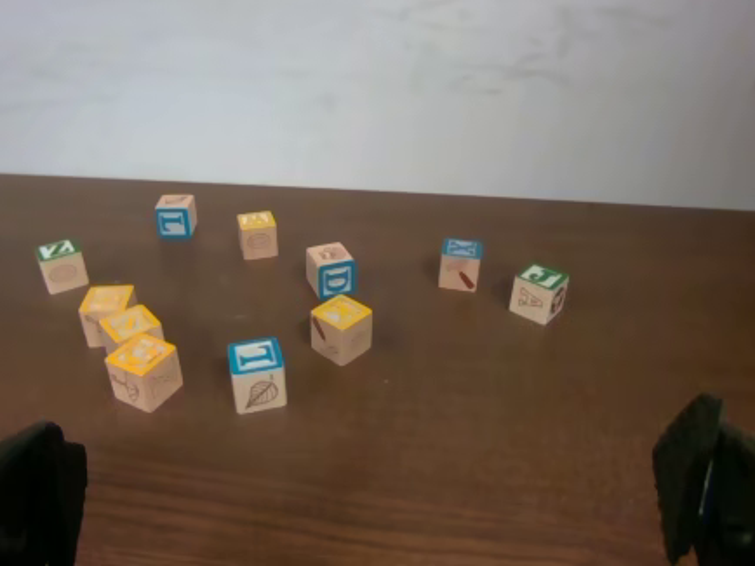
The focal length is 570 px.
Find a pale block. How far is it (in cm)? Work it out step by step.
Location: (256, 364)
Opposite edges: (253, 339), (263, 410)
Apparent span = √((263 - 253)² + (410 - 339)²) = 72 px
Physical span ≈ 4.2 cm
Distance from the camera = focal length × physical span / apparent span = 570 × 4.2 / 72 = 33.2 cm
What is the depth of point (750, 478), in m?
0.076
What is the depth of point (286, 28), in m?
0.555
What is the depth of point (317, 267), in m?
0.428
